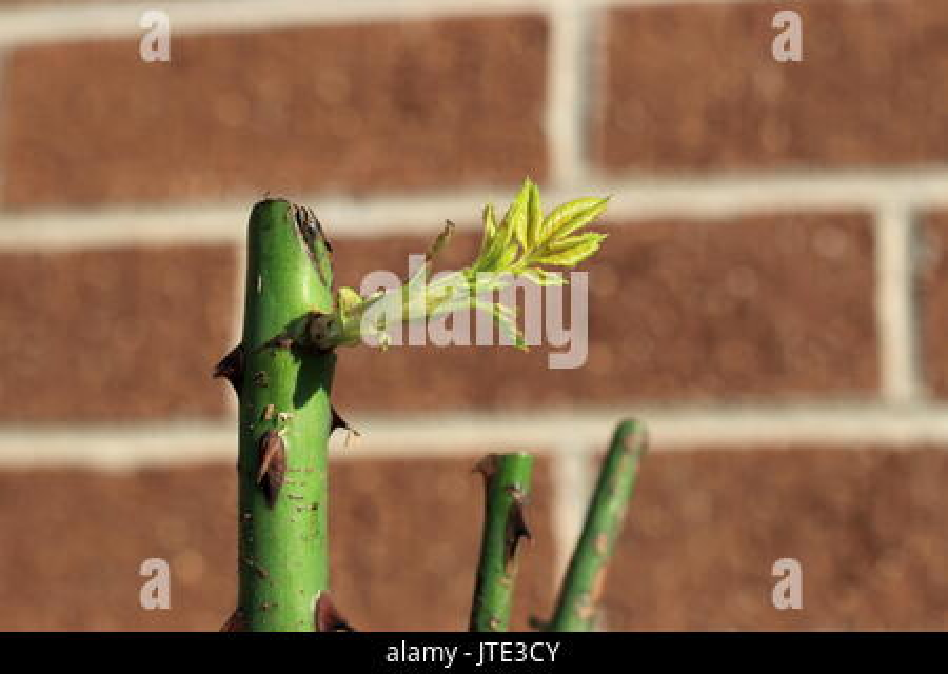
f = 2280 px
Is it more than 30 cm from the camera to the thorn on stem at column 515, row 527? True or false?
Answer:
true
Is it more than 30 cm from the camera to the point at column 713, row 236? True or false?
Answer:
true
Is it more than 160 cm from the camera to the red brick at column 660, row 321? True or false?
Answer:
false
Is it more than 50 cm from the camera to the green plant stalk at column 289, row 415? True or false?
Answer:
false
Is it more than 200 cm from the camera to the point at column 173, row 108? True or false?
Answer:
false
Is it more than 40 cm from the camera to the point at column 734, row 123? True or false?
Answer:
true
